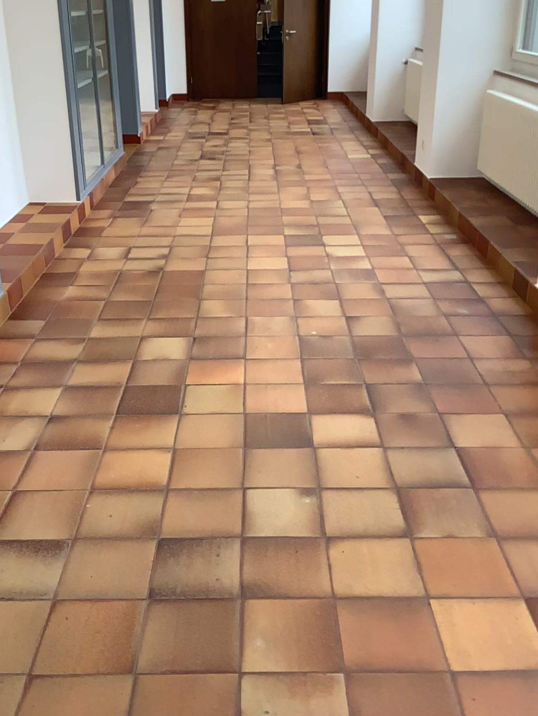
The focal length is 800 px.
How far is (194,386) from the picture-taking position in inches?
128

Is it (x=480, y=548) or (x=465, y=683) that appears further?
(x=480, y=548)

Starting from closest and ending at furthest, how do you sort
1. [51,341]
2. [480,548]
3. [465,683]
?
[465,683], [480,548], [51,341]

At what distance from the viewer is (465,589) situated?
2.17m

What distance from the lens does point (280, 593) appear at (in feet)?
7.07

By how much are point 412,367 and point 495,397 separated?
39 centimetres

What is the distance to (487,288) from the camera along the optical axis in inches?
171

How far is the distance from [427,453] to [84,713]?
4.81 feet

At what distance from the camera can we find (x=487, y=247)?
4986 millimetres

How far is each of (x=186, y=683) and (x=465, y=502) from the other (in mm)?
1087

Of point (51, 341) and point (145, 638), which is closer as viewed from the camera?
point (145, 638)

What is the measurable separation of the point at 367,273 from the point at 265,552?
253 cm

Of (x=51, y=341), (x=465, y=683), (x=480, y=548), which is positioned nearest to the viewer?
(x=465, y=683)

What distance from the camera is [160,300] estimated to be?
13.7 feet

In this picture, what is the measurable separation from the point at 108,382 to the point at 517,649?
1.92 m

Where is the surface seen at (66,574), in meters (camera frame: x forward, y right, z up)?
(2.21, -0.56, -0.60)

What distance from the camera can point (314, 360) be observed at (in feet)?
11.5

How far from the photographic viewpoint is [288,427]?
296 centimetres

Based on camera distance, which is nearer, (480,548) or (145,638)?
(145,638)

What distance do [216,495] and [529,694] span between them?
1.09 metres

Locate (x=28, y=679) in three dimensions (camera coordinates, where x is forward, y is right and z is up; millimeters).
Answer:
(1877, -560, -749)

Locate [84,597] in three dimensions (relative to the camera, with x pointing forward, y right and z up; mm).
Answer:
(2132, -488, -634)

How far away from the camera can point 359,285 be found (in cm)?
439
